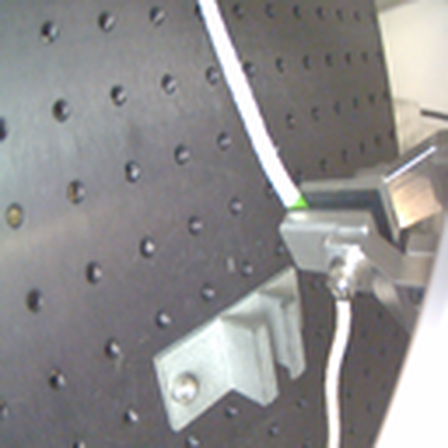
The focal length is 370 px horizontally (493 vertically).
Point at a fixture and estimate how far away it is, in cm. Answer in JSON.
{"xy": [236, 362], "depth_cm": 16.6}
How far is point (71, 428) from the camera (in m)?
0.129
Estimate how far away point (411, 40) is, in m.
0.694
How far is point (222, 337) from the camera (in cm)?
17.0
